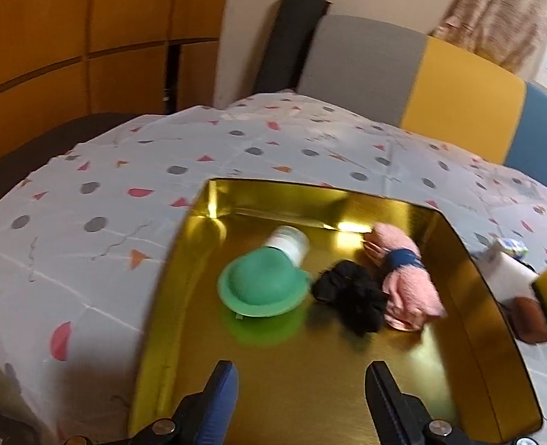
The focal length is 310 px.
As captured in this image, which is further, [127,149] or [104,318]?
[127,149]

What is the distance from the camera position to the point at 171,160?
46.8cm

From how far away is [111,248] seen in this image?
29.5 centimetres

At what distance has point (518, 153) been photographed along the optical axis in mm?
801

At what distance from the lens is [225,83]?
1.443 metres

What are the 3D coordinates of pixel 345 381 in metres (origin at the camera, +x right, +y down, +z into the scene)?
(0.053, 0.118, 0.205)

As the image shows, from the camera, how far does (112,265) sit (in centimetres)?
27.5

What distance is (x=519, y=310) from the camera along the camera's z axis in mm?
258

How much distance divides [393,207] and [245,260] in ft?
0.628

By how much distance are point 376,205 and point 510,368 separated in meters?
0.226

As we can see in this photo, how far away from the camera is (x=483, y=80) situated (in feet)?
2.584

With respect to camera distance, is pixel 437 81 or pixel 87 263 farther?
pixel 437 81

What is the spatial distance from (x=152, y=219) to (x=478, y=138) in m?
1.008

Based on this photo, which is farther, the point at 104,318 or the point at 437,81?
the point at 437,81

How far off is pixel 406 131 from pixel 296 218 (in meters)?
0.778

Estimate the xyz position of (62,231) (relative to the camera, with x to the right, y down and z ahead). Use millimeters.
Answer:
(-254, -3, 312)

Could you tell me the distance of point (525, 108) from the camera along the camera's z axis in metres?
0.750

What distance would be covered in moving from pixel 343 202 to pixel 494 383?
0.806ft

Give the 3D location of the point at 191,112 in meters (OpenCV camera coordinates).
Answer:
(-0.195, -0.267, 0.687)

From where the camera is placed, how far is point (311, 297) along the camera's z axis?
10.68 inches

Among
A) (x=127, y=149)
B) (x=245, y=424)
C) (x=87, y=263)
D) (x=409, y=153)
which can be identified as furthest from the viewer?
(x=409, y=153)

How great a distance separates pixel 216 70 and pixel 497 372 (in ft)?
5.151

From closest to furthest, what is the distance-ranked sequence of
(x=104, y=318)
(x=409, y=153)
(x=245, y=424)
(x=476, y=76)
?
(x=245, y=424), (x=104, y=318), (x=409, y=153), (x=476, y=76)
